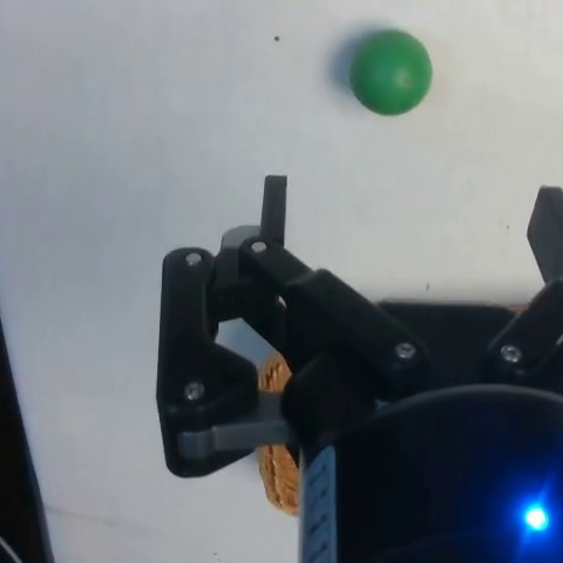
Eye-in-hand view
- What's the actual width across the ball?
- roughly 1.7 inches
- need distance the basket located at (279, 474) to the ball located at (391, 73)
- roughly 12.3 inches
